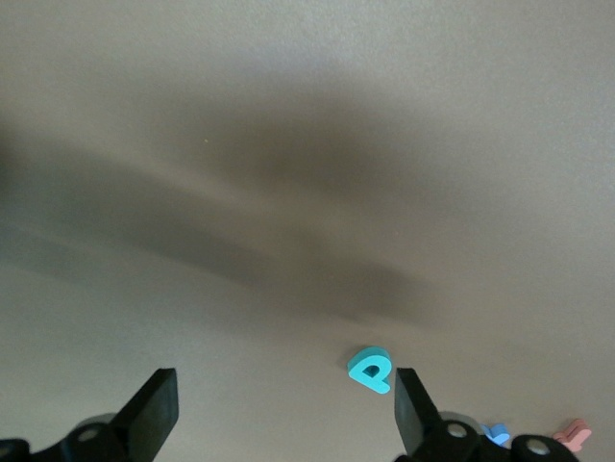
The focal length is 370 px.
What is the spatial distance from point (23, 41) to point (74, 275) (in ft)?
0.37

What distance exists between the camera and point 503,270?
0.20m

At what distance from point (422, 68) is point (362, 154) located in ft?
0.14

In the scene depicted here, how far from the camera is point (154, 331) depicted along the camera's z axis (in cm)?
21.9

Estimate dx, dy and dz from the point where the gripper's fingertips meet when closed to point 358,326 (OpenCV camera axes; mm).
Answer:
(39, -9, 54)

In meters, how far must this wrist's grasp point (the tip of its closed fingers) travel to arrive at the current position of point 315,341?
0.06

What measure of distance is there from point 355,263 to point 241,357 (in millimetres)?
94

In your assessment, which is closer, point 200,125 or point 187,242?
point 200,125

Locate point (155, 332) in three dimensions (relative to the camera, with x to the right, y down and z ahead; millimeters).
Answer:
(-92, 58, 219)

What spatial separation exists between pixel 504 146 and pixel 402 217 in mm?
57

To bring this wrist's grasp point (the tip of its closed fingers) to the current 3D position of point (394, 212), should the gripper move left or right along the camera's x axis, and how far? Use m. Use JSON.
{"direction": "right", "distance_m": 0.053}

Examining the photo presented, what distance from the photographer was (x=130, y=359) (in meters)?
0.23

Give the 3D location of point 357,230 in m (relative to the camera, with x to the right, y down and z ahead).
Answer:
(0.024, -0.002, 0.191)

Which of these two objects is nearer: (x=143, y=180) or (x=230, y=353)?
(x=143, y=180)

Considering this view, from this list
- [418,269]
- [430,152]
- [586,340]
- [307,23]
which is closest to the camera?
[307,23]

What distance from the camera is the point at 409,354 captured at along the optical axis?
0.23 meters

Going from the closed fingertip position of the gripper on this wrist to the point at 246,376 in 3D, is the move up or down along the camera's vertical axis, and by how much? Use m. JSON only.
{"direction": "down", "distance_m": 0.027}

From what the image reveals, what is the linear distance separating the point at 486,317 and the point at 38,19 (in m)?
0.26

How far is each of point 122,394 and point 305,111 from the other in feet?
0.70

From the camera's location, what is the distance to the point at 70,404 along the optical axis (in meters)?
0.25

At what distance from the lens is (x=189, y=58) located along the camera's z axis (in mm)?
156

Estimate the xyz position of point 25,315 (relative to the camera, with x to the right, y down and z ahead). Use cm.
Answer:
(-16.5, 4.6, 21.4)

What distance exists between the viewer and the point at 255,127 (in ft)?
0.55

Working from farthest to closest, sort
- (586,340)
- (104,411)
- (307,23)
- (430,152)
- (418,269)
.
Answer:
1. (104,411)
2. (586,340)
3. (418,269)
4. (430,152)
5. (307,23)

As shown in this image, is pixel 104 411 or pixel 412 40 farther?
pixel 104 411

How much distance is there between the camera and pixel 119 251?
196mm

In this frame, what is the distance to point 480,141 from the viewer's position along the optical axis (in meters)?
0.17
